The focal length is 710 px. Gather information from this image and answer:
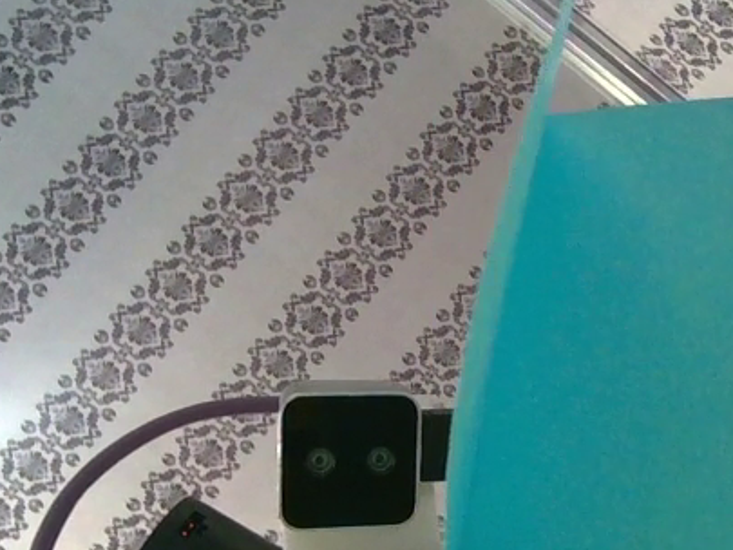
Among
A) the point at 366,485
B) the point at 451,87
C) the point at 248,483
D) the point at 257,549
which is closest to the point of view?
the point at 366,485

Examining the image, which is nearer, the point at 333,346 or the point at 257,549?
the point at 257,549

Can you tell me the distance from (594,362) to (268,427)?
0.642m

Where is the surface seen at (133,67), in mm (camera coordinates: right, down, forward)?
(-251, -223, 819)

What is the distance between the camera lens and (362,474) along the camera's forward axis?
0.214m

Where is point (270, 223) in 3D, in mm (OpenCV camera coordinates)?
(-102, -54, 793)

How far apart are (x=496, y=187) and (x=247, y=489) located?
1.396 feet

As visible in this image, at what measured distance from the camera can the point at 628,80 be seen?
78.1cm

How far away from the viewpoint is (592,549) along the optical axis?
0.138 metres

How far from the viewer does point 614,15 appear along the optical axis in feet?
2.465

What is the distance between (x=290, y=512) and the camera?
21.2 cm

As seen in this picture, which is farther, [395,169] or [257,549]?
[395,169]

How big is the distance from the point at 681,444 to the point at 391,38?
0.736m

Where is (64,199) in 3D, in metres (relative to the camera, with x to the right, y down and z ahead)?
(-0.321, -0.078, 0.804)

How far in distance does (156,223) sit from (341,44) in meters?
0.282

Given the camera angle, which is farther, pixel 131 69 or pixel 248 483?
pixel 131 69

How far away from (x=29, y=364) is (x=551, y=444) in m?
0.749

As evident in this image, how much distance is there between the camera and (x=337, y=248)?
0.788 m

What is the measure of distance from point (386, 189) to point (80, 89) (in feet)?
1.138

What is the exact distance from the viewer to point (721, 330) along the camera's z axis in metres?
0.153

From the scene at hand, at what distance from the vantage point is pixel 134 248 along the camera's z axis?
794mm

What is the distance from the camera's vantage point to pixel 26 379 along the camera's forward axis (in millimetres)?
780

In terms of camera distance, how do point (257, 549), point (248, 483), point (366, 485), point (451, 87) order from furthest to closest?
point (451, 87), point (248, 483), point (257, 549), point (366, 485)
